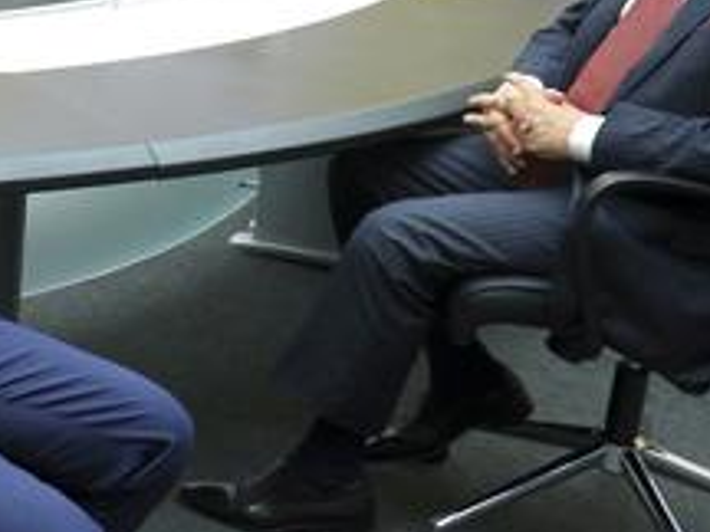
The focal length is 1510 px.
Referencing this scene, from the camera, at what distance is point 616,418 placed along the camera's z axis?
255 cm

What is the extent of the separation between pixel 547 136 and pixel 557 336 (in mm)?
301

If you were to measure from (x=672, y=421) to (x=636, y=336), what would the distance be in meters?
0.91

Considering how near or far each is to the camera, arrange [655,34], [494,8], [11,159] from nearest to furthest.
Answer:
[11,159], [655,34], [494,8]

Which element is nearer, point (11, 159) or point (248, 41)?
point (11, 159)

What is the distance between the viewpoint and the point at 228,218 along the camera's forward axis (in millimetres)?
3828

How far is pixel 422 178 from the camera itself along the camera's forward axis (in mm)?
2616

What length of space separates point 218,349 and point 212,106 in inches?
38.0

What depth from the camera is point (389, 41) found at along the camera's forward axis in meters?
2.77

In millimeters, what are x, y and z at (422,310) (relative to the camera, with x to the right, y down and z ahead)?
(96, 65, 2269)

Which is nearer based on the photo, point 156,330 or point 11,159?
point 11,159

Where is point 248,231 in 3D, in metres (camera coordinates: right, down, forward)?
(-0.26, -0.08, 3.71)

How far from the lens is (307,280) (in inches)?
140

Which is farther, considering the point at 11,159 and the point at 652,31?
the point at 652,31

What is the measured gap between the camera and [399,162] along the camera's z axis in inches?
104

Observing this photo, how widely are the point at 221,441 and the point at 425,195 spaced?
1.94 feet

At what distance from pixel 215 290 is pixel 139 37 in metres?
0.91

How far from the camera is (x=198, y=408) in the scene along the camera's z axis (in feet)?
9.42

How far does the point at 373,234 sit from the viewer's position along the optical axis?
7.45 ft

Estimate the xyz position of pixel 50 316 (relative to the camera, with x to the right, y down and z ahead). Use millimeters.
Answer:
(-651, 110, 3205)

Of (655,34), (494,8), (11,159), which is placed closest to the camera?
(11,159)

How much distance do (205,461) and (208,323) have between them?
1.94 ft

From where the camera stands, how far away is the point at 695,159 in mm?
2147
